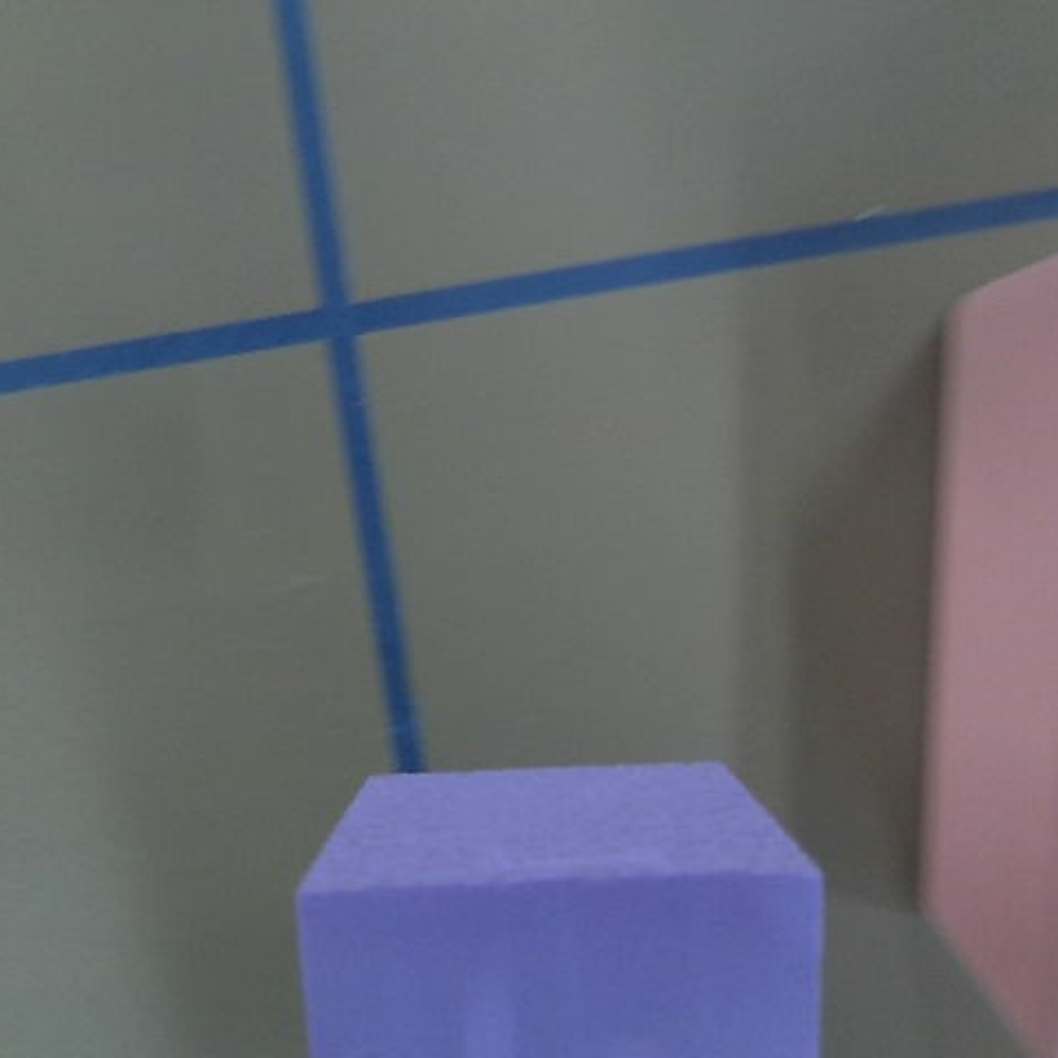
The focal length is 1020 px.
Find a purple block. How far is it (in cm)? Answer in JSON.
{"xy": [552, 913], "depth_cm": 10.4}
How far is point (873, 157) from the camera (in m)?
0.336
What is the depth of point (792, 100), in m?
0.332
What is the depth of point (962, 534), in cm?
33.1
